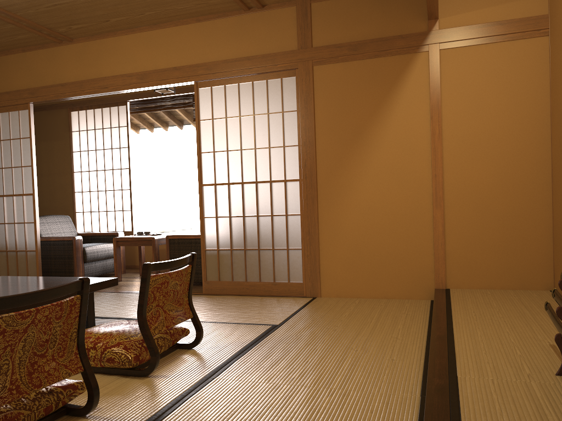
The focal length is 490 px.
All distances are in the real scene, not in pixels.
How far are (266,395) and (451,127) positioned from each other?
2.61m

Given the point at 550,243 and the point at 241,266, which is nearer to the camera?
the point at 550,243

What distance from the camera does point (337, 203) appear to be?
403 centimetres

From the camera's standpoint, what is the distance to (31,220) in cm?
805

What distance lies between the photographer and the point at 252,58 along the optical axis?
419cm

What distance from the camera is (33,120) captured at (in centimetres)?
505

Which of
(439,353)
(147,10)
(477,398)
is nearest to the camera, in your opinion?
(477,398)

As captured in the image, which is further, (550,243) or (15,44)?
(15,44)

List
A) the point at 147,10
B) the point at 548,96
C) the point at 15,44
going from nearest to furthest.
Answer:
the point at 548,96 → the point at 147,10 → the point at 15,44

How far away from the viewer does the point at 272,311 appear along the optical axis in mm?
3625

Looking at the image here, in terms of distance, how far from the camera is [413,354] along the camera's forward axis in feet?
8.19

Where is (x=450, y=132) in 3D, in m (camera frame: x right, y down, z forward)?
(1.30, -0.67, 3.73)

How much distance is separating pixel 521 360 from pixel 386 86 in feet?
8.03

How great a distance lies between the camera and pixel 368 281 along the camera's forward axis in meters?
3.98

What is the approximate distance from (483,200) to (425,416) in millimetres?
2484

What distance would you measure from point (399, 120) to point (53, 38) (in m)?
3.39

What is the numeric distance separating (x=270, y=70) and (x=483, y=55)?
1.68m

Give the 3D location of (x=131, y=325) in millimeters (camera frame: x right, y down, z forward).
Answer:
(-820, 579, 2679)

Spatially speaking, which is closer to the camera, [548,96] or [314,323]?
[314,323]

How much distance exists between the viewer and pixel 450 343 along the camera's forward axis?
7.72ft

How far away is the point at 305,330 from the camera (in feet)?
10.0

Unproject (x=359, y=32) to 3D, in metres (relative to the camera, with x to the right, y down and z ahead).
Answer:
(0.63, -1.51, 3.92)

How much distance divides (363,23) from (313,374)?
9.40ft
